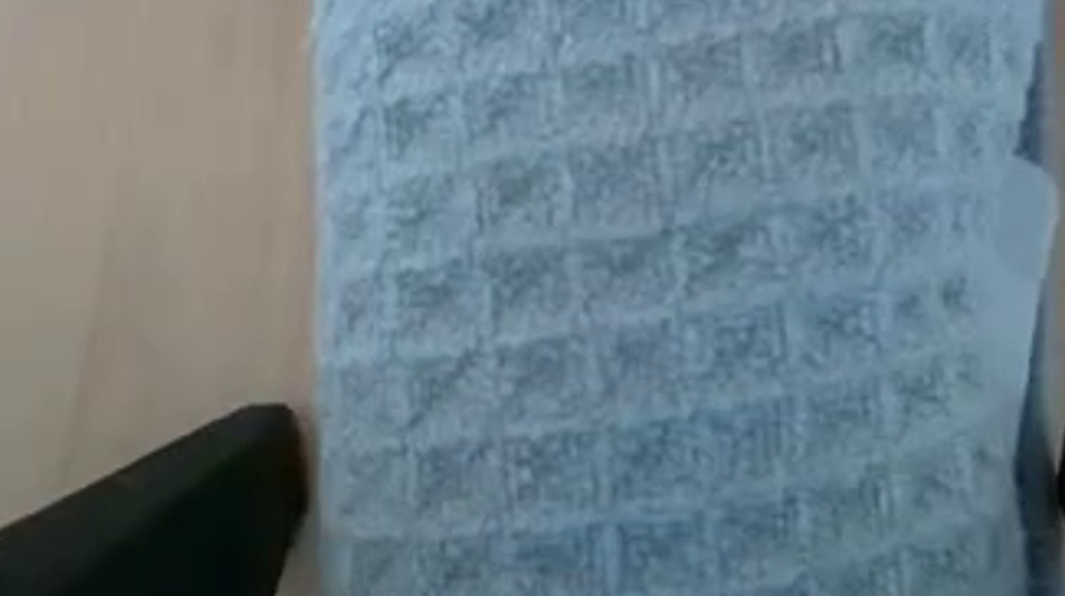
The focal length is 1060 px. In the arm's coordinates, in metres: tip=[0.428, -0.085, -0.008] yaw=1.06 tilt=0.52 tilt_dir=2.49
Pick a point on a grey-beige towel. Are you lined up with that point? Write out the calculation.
Grey-beige towel: pixel (673, 293)
Going straight down, the gripper lands at: (655, 468)
Offset right in the image ≈ -0.002 m
Offset up in the image ≈ 0.015 m
Image right, in the arm's axes = (cos(yaw), sin(yaw)) = (cos(1.06), sin(1.06)) = (0.489, 0.872)
Image up, in the arm's axes = (-sin(yaw), cos(yaw)) = (-0.872, 0.489)
Move = offset right × image right + offset up × image up = -0.002 × (0.489, 0.872) + 0.015 × (-0.872, 0.489) = (-0.014, 0.006) m
Goal = tip + move = (0.428, -0.085) + (-0.014, 0.006) = (0.414, -0.079) m
Length of the move = √((-0.014)² + 0.006²) = 0.015 m
Lined up (within 0.02 m)? 0.015 < 0.02, so yes
